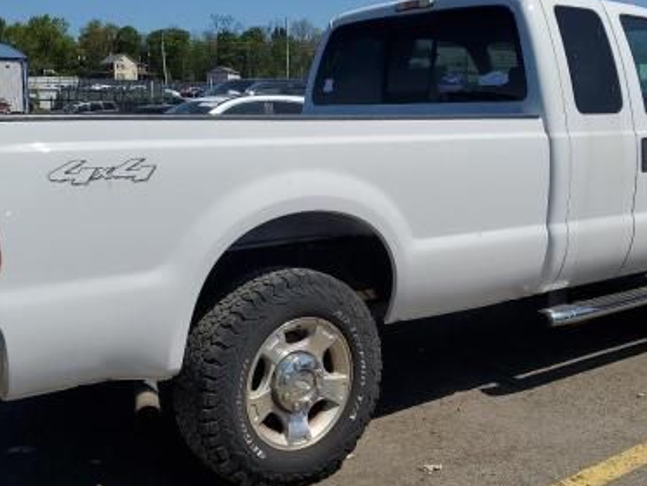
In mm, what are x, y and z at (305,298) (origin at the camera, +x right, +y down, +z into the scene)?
(-71, 217, 3650)

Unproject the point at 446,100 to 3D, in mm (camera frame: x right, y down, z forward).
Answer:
(678, -788, 5145)

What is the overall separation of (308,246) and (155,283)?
966 millimetres

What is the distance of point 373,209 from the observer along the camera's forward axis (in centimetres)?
383

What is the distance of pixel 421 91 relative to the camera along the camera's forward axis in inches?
208

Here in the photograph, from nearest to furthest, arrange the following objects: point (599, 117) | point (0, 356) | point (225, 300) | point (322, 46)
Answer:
point (0, 356)
point (225, 300)
point (599, 117)
point (322, 46)

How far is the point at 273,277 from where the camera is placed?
363 cm

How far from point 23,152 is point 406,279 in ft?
5.80

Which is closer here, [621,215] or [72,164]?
[72,164]

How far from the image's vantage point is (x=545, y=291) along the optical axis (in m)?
4.75

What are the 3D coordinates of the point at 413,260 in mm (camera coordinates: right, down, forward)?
(387, 75, 4039)

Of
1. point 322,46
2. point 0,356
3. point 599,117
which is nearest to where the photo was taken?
point 0,356

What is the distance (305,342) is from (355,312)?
249mm

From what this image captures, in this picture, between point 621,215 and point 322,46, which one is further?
point 322,46

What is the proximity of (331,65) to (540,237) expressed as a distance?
2017mm

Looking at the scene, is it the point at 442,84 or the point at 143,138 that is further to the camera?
the point at 442,84

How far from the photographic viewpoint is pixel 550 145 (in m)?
4.50

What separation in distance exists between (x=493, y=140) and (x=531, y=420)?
55.0 inches

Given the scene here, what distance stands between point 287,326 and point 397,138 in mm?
918

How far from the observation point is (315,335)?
377 centimetres

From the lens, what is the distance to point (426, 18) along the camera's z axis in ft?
17.2

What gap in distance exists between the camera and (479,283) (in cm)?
434

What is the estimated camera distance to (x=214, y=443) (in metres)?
3.46
